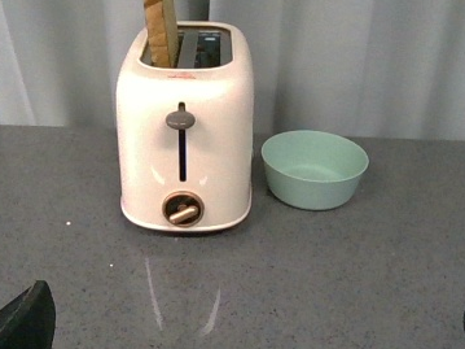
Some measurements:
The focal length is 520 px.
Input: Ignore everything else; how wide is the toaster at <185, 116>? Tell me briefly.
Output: Edge to edge, the toaster at <185, 116> spans 4.9 in.
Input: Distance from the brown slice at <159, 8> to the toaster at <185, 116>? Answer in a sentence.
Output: Measured in 3D, the distance from the toaster at <185, 116> to the brown slice at <159, 8> is 4.7 in.
